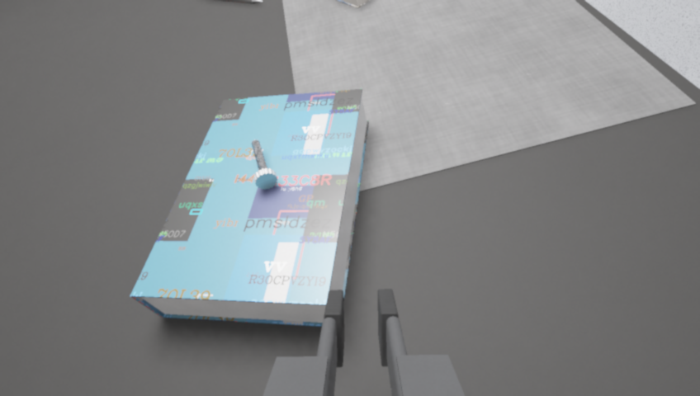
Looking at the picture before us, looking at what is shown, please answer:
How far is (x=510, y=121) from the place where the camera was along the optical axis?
11.81 inches

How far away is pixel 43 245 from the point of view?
0.317 metres

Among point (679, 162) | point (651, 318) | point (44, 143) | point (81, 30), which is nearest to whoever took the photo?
point (651, 318)

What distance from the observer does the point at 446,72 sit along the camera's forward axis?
1.149 feet

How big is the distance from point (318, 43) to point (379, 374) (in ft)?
1.094

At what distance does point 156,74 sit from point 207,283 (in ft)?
1.051

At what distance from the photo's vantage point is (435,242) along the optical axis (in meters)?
0.251

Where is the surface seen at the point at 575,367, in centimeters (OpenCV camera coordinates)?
(11.0, 8.2, 19.5)

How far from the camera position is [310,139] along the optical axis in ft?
0.921

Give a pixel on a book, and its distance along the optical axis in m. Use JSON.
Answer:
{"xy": [258, 231], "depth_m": 0.240}

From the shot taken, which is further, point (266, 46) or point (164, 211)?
point (266, 46)

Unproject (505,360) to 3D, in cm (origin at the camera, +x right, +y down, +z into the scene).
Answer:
(7.9, 8.2, 20.3)

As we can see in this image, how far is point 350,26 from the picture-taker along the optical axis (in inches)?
16.83

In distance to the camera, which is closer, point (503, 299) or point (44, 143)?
point (503, 299)

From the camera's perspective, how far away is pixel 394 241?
0.846ft

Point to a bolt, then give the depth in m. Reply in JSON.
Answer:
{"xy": [263, 175], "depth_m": 0.250}

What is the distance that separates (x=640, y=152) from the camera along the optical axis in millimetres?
263

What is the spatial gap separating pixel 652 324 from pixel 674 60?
74.2 centimetres

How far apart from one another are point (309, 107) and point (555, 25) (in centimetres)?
23.9
